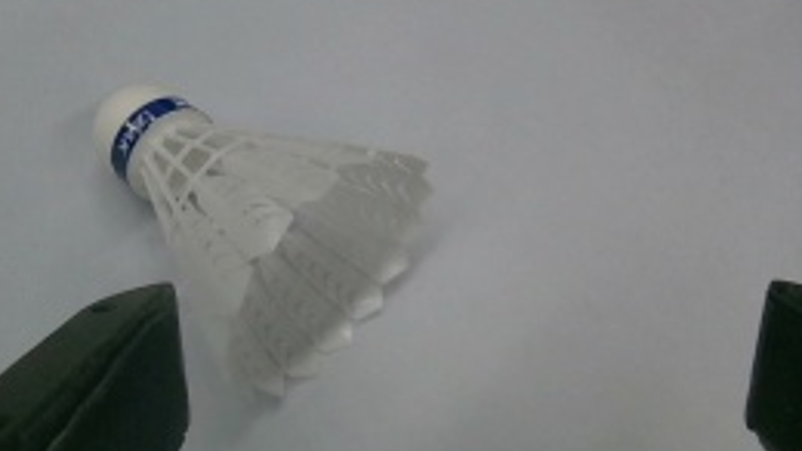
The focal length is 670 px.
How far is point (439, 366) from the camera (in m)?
0.179
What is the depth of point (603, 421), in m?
0.186
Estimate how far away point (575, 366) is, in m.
0.190
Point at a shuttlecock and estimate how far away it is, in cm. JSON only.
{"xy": [254, 236], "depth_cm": 12.2}
